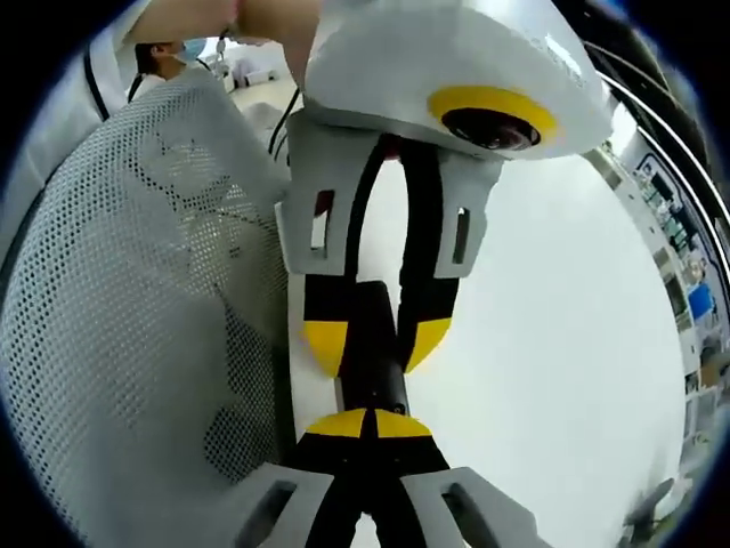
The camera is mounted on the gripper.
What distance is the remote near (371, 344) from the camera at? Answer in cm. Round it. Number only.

15

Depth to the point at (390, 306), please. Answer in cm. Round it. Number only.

17

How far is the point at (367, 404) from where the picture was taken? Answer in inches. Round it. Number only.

5

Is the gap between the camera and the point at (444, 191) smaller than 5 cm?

No.

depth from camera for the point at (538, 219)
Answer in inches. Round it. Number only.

10

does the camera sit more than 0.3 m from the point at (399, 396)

No.

